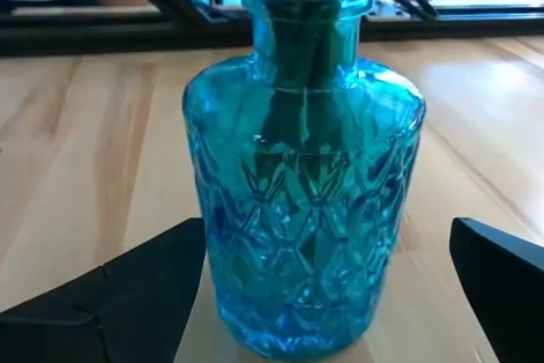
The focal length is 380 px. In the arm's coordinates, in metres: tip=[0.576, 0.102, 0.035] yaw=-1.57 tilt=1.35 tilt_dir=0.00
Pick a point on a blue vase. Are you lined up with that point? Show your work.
Blue vase: at (305, 117)
Spot straight below the gripper: (338, 236)
Gap right in the image ≈ -0.010 m
Gap up in the image ≈ -0.005 m, after correcting for the viewing angle (in raw pixels, the point is above the landing spot)
Image right, in the arm's axes = (cos(yaw), sin(yaw)) = (cos(-1.57), sin(-1.57)) = (0.001, -1.000)
Image up, in the arm's axes = (-sin(yaw), cos(yaw)) = (1.000, 0.001)
Move = gap right × image right + gap up × image up = -0.010 × (0.001, -1.000) + (-0.005) × (1.000, 0.001) = (-0.005, 0.010) m
Goal = tip + move = (0.576, 0.102) + (-0.005, 0.010) = (0.571, 0.112) m
Length of the move = √((-0.005)² + 0.010²) = 0.011 m
Lined up (within 0.02 m)? 0.011 < 0.02, so yes
